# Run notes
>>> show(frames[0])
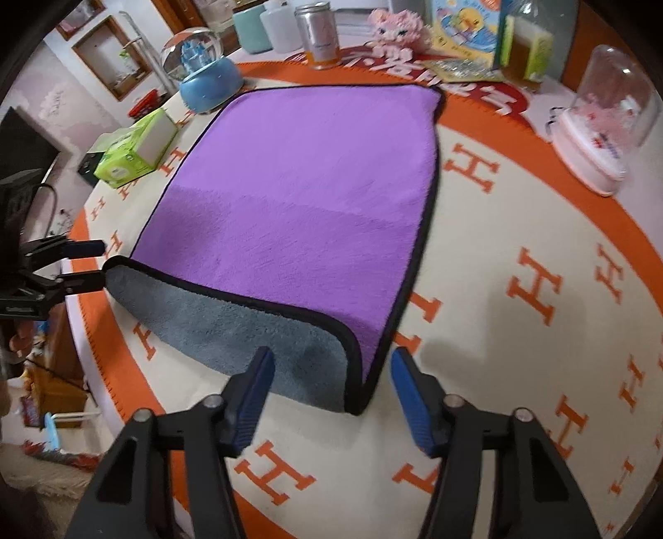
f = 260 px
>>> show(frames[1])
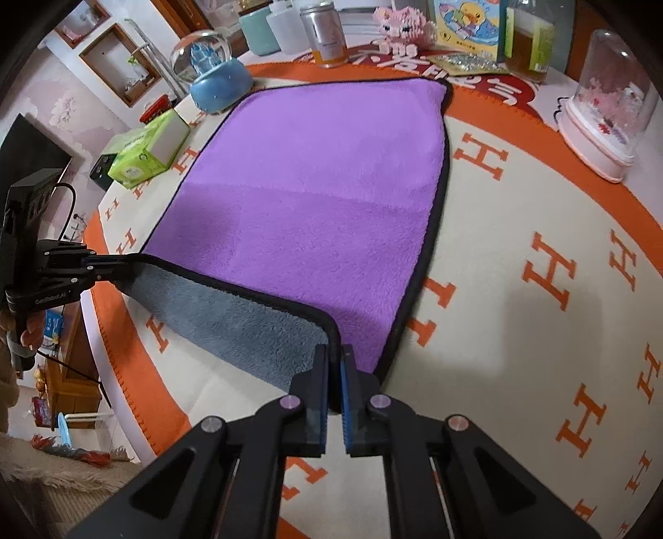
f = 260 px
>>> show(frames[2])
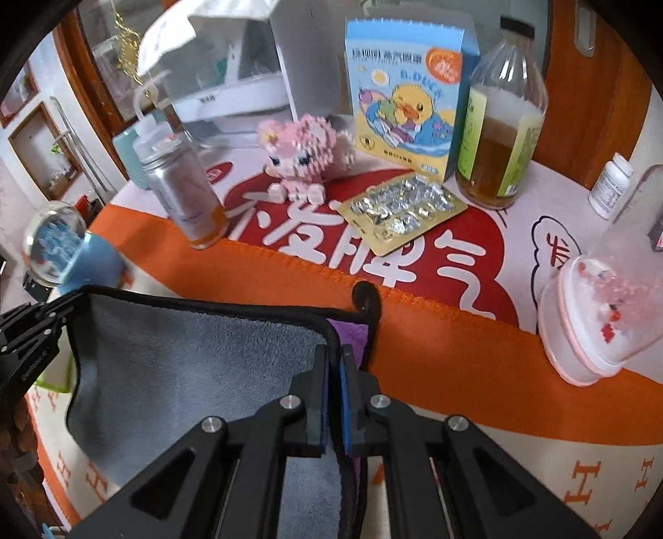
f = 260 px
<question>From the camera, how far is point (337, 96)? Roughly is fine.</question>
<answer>approx. 289 millimetres</answer>
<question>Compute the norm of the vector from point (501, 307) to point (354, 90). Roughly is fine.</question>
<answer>approx. 263 millimetres</answer>
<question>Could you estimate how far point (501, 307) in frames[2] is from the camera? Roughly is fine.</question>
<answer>approx. 172 millimetres</answer>
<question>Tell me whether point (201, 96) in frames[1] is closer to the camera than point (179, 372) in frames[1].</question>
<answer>no</answer>
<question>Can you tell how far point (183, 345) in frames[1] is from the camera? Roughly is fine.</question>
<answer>approx. 196 millimetres</answer>
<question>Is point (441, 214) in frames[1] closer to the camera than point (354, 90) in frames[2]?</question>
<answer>yes</answer>
